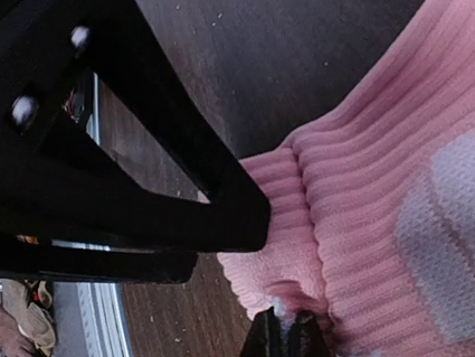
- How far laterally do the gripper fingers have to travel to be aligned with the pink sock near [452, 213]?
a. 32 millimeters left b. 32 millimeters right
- b
